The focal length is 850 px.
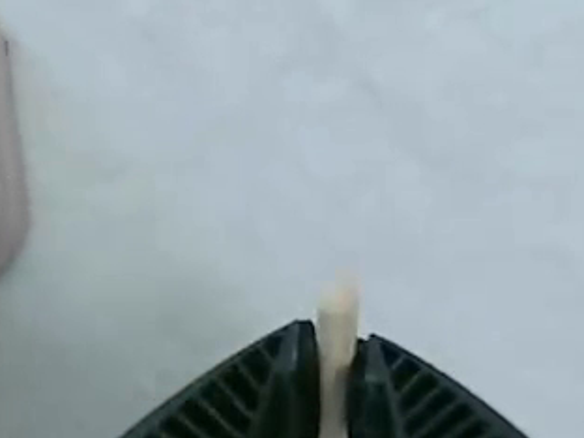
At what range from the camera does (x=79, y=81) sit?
203mm

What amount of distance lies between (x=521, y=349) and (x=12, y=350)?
0.118m

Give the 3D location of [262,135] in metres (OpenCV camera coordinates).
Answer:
(-0.006, -0.019, 0.192)

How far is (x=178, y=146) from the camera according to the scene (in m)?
0.197

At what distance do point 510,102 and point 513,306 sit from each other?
0.044 meters

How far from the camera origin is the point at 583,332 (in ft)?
0.577

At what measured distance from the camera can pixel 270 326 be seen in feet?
0.627

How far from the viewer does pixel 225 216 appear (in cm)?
19.4

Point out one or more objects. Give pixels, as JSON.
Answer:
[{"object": "chopstick", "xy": [334, 304]}]

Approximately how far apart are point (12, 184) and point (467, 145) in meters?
0.103

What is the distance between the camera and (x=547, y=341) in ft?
0.582

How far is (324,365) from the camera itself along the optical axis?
0.136 metres

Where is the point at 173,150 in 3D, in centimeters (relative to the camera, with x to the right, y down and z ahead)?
(-2.7, -1.6, 19.7)

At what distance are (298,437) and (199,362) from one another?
74mm

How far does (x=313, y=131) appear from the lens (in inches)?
7.47
